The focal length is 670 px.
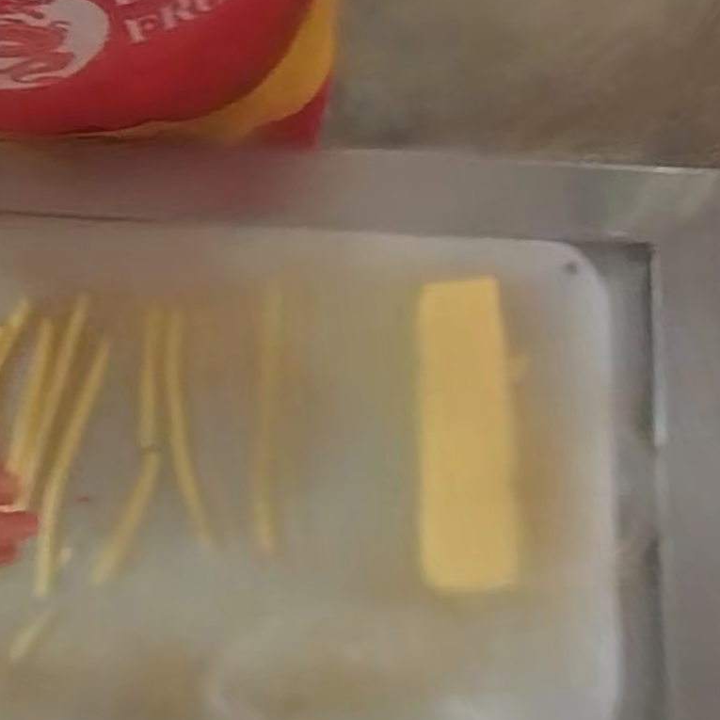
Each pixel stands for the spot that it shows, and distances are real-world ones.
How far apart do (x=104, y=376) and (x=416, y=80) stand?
109.6 cm

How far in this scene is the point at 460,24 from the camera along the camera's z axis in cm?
130.5

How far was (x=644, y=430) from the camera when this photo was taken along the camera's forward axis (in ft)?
1.38

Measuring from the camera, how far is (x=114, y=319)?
383 mm

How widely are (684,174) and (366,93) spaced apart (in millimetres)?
924

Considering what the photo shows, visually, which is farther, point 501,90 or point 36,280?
point 501,90

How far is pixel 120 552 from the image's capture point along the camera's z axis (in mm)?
382

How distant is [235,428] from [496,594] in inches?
6.50

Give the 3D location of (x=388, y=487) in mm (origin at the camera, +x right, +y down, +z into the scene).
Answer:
(14, 68, 392)

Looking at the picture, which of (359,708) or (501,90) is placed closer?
(359,708)

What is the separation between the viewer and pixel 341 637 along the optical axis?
0.39 meters

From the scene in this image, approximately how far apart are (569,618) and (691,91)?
121.1cm

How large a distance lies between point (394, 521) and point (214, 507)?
0.10 metres

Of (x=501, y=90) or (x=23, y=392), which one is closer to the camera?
(x=23, y=392)

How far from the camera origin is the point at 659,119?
128.5cm

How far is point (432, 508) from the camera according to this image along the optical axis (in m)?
0.38

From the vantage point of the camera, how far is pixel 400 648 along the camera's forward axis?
1.283 ft

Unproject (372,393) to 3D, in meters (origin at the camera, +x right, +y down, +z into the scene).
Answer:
(0.006, 0.018, 0.396)

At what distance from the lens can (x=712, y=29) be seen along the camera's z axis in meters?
1.29

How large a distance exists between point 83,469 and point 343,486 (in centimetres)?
14.6

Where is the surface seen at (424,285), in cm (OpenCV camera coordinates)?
(3.6, -4.4, 38.8)
